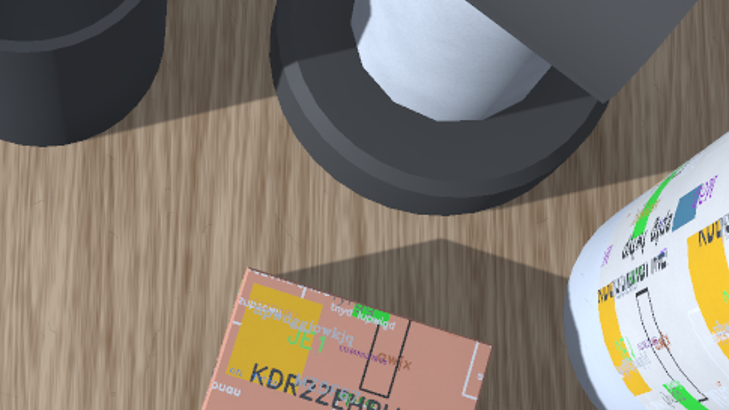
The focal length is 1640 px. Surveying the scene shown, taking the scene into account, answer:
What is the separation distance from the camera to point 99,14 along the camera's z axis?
0.525 metres

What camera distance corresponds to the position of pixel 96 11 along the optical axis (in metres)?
0.525

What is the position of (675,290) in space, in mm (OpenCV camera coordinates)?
(80, 22, 423)

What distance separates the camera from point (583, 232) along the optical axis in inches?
21.12

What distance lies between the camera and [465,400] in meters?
0.490

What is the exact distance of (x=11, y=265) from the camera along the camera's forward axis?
50.8 cm

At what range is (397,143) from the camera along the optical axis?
1.632ft

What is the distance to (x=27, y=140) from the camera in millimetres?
510

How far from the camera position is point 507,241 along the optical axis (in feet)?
1.746

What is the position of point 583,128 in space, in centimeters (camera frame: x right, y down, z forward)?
(6.7, -2.4, 50.8)

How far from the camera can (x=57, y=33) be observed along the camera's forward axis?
1.713ft
